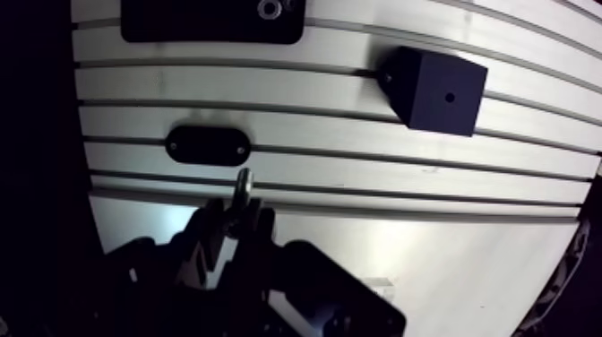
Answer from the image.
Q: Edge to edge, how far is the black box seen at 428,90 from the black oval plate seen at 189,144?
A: About 16 centimetres.
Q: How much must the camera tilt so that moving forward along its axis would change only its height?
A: About 25°.
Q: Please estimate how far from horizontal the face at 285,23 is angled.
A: About 9°.
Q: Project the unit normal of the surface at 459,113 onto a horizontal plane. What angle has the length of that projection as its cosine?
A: About 88°.
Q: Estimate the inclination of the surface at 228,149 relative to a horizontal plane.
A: About 18°.
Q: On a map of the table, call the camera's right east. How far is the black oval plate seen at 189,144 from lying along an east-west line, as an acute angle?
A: About 5°.
